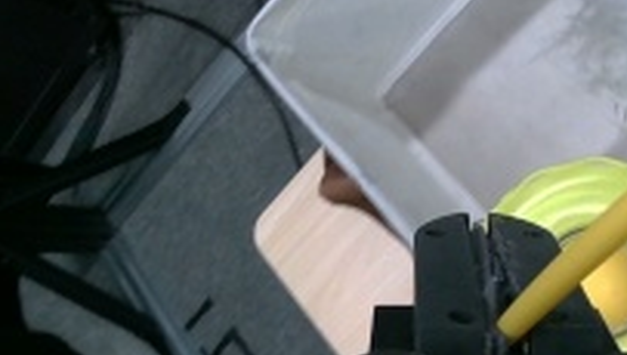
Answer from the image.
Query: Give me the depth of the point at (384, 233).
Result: The camera is 60.2 centimetres from the point at (384, 233).
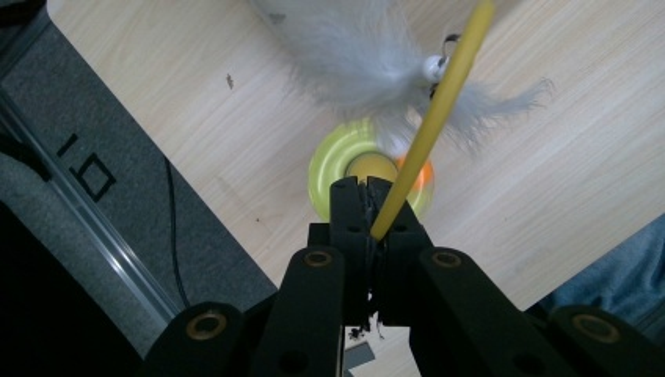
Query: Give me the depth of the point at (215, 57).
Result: The camera is 36.6 centimetres from the point at (215, 57).
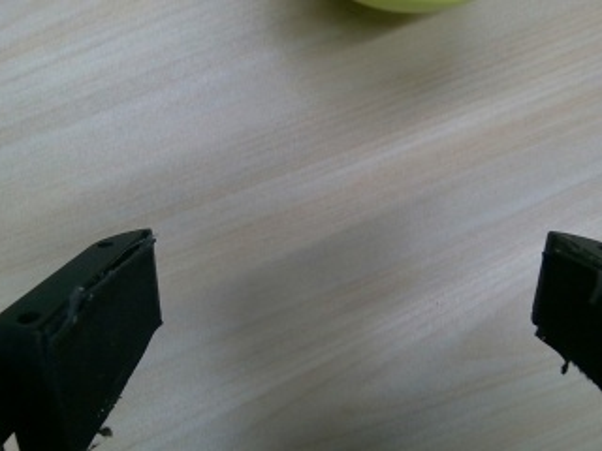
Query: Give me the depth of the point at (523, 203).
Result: The camera is 13.9 centimetres from the point at (523, 203).
